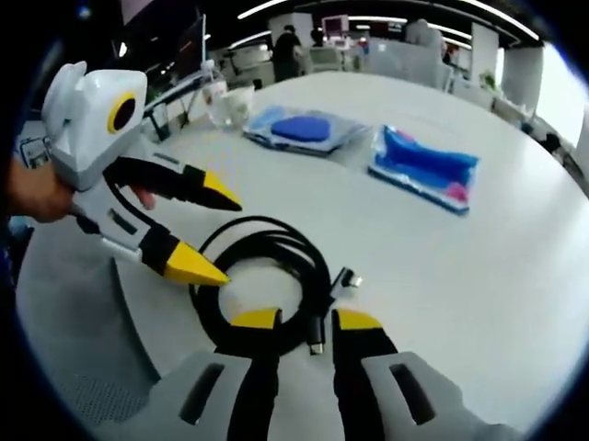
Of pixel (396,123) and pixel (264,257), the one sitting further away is pixel (396,123).
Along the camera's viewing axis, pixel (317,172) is 0.228 m out.
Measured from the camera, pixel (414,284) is 0.129 m away.
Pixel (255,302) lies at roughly 0.138 m from the camera.
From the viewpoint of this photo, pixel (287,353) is 0.110 m away.
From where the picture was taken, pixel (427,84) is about 0.747 m away.
